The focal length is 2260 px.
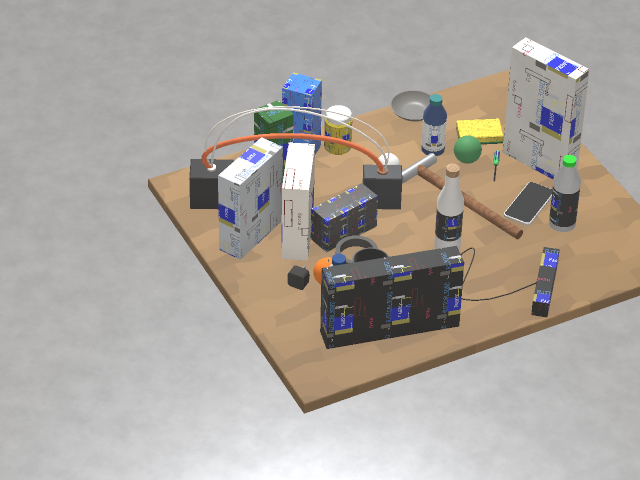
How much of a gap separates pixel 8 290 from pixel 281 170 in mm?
1331

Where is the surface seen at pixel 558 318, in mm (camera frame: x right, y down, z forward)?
(527, 173, 4986)

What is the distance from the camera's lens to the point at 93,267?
622.3 cm

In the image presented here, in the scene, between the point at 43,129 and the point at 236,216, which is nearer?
the point at 236,216

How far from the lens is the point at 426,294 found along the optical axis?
4.856 meters

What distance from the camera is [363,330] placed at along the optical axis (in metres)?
4.878

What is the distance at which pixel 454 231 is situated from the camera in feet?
16.670

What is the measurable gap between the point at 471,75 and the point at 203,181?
1916mm

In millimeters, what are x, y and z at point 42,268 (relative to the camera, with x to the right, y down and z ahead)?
(-764, 78, 6217)

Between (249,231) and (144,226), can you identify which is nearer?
(249,231)

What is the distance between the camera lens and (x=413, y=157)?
5383mm

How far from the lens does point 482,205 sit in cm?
521.6

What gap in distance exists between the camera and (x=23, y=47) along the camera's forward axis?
6974mm

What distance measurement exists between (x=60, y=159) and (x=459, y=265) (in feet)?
6.759

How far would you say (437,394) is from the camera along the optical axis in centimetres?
587.7

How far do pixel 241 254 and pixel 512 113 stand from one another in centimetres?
74.2

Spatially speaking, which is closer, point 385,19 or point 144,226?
point 144,226
